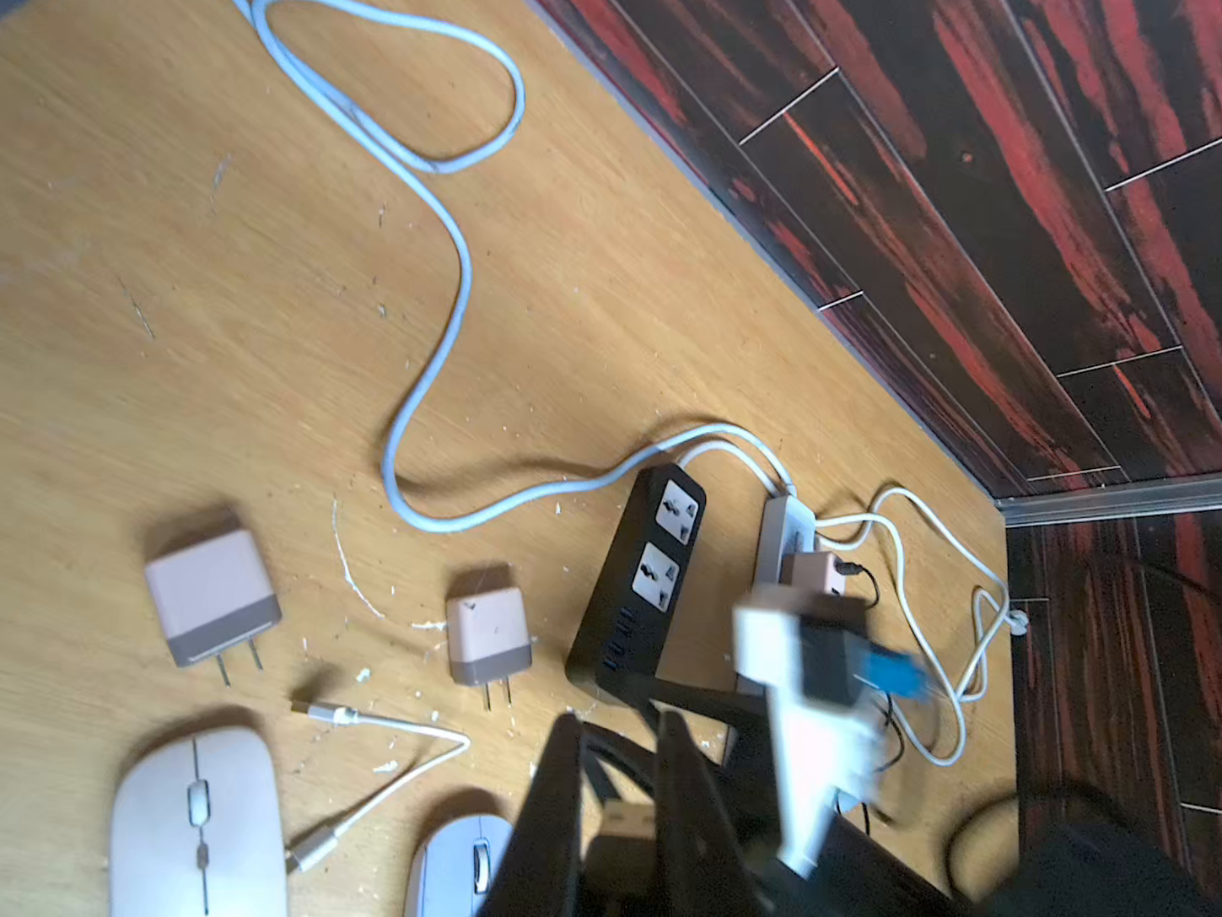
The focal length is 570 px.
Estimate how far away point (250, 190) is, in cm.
31.7
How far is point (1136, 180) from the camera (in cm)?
46.4
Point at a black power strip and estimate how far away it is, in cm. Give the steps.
Location: (618, 644)
Edge pixels: (601, 691), (684, 471)
Size in pixels = √((684 − 601)² + (691 − 471)²) = 235 px
Real size ≈ 15.7 cm
Distance from the camera = focal length × real size / size in pixels = 570 × 15.7 / 235 = 38.1 cm
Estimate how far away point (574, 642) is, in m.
0.378
